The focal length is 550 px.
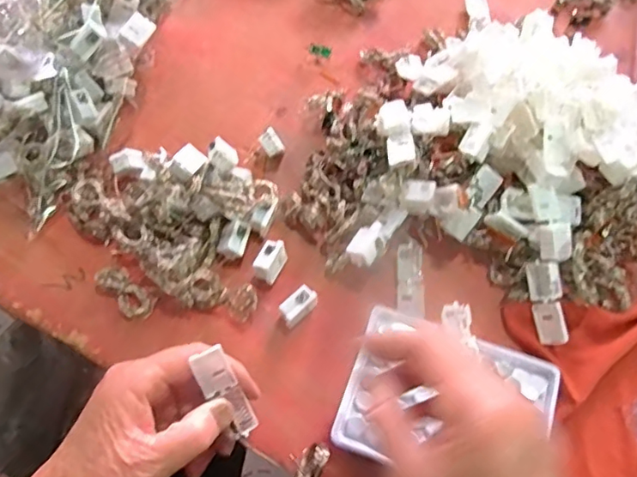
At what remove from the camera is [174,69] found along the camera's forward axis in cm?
50.2

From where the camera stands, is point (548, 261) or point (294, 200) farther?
point (294, 200)

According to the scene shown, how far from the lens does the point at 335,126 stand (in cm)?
44.6

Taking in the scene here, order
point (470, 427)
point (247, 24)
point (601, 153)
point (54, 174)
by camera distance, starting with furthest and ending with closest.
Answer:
point (247, 24) > point (54, 174) > point (601, 153) > point (470, 427)

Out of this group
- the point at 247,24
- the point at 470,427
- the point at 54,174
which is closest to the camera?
the point at 470,427

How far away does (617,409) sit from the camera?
0.36m

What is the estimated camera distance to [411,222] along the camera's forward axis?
410 mm

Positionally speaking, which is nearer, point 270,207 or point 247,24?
point 270,207

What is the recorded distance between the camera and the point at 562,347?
1.242 feet

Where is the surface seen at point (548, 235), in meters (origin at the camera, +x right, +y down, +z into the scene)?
(0.158, -0.002, 0.376)

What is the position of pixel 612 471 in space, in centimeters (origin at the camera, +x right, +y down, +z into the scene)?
(18.8, 14.9, 35.0)

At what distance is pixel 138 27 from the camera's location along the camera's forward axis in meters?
0.43

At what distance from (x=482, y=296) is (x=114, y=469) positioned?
26.7 centimetres

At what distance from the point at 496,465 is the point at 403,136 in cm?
25.4

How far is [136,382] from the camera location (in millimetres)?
289

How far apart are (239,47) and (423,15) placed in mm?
183

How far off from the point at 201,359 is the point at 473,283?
8.27 inches

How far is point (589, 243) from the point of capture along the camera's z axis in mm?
390

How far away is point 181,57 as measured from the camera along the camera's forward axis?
0.51 m

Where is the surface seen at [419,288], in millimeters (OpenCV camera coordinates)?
(73, 36, 398)

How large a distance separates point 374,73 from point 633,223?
249 mm

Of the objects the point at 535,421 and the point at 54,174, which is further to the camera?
the point at 54,174

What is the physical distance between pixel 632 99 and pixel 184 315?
0.37 m
